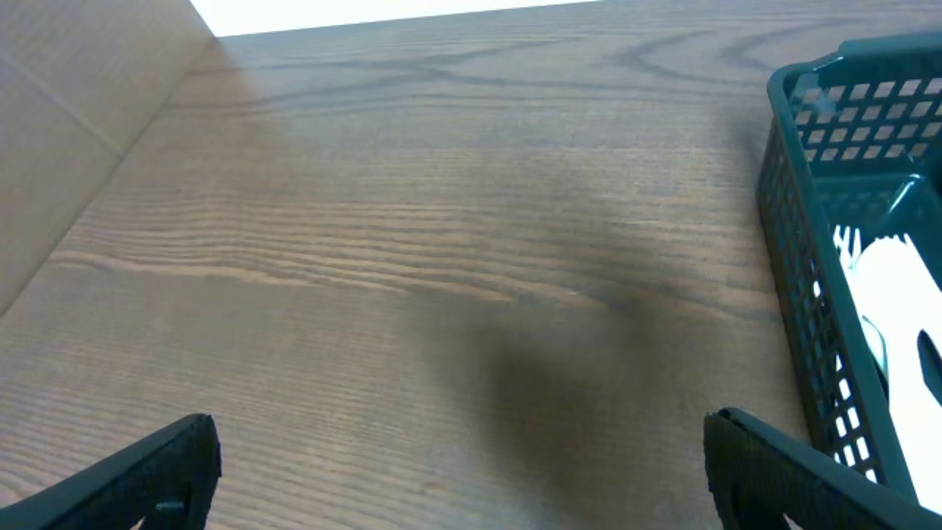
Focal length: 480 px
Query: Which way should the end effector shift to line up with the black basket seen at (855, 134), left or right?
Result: right
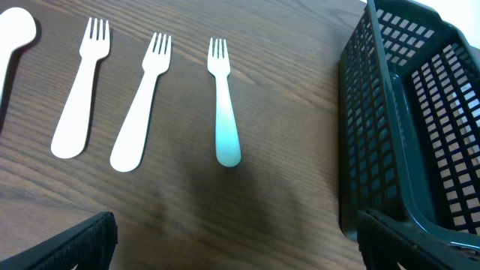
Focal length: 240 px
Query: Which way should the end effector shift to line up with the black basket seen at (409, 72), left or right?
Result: right
